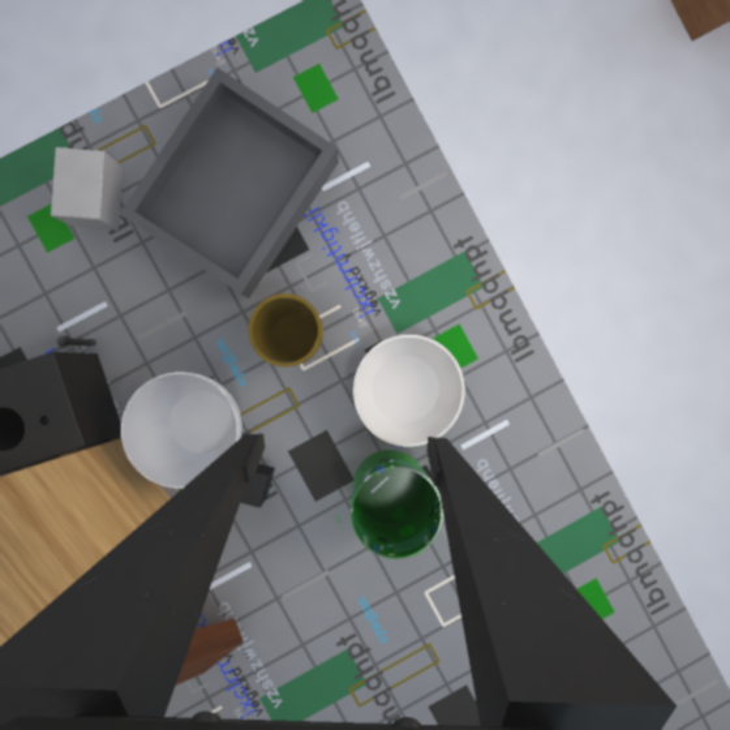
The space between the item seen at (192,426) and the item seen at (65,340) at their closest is 72 mm.
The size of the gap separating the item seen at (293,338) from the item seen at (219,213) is 24 mm.
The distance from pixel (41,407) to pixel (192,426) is 101 mm.
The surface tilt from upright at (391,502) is 90°.
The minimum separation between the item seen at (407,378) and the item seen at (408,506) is 8 mm.
